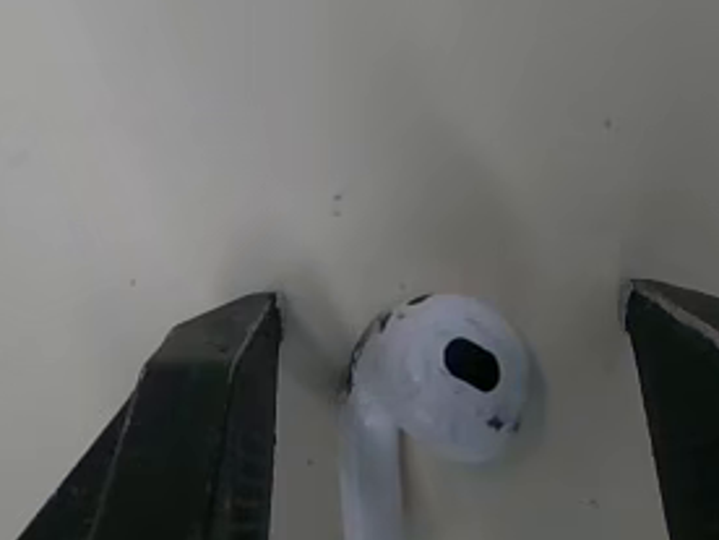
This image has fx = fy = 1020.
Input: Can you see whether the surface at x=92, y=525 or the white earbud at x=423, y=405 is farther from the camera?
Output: The white earbud at x=423, y=405.
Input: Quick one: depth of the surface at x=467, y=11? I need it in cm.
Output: Somewhere near 10 centimeters.
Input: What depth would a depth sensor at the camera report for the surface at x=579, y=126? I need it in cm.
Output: Depth: 10 centimeters.
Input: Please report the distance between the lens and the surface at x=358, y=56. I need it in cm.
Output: Its depth is about 10 centimeters.
